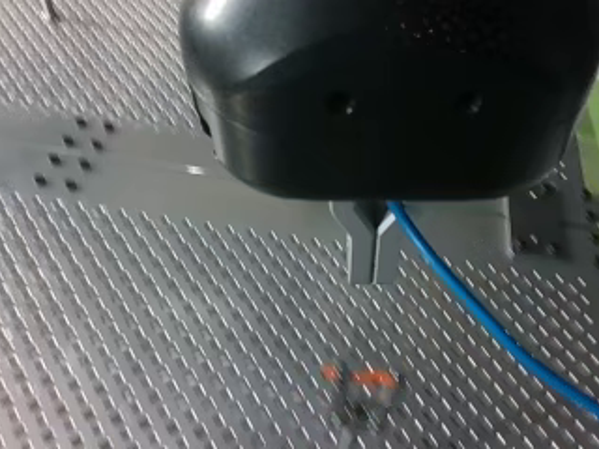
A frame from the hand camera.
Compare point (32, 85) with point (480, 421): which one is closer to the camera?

Point (480, 421)

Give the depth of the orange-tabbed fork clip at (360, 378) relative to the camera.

427 mm

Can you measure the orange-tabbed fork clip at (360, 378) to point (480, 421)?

93 mm

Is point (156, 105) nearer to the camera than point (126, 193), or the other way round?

Point (126, 193)

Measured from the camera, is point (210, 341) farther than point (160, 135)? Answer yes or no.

No

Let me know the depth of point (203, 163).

581 mm

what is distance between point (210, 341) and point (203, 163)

206 mm

